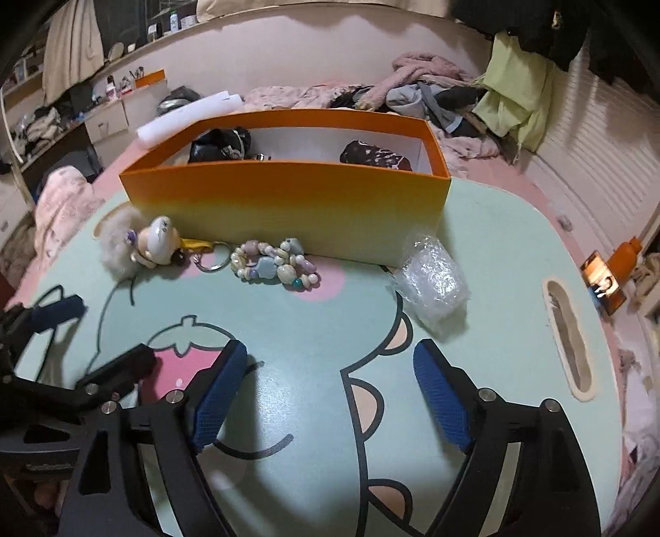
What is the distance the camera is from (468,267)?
0.506 ft

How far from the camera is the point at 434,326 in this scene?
126mm

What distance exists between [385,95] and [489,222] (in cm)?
77.8

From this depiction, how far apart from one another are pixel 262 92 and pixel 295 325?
1.175 m

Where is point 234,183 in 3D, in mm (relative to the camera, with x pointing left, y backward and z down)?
(52, -127, -52)

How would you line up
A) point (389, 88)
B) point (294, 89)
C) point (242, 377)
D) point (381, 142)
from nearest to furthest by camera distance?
point (242, 377) → point (381, 142) → point (389, 88) → point (294, 89)

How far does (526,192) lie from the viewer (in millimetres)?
601

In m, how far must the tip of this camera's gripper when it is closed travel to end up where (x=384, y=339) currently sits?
0.028

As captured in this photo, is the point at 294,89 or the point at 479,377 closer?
the point at 479,377

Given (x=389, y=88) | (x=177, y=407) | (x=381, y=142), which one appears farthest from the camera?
(x=389, y=88)

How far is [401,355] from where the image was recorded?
116mm

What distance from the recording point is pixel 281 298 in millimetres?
140

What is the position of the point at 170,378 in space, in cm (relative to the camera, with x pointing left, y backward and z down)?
(8.1, -10.6, 5.2)

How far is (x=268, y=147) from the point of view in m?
0.224

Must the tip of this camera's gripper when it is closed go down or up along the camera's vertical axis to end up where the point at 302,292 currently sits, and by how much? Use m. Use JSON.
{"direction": "up", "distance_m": 0.028}

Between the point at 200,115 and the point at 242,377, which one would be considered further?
the point at 200,115

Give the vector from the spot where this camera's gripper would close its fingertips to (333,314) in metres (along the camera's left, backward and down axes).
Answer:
(-0.002, -0.003, -0.017)

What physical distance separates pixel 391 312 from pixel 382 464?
0.077 m

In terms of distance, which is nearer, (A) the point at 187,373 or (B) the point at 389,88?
(A) the point at 187,373

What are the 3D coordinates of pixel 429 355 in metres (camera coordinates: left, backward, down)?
(-0.041, -0.095, 0.032)

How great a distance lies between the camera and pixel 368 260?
152 millimetres

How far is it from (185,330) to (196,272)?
0.044 m

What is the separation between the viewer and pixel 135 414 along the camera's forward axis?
0.057 metres

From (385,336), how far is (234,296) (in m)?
0.086

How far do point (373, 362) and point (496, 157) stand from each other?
3.380ft

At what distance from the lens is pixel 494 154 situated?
2.427ft

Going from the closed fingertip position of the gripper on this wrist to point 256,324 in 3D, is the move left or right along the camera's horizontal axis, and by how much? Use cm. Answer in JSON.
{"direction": "left", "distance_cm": 3.9}
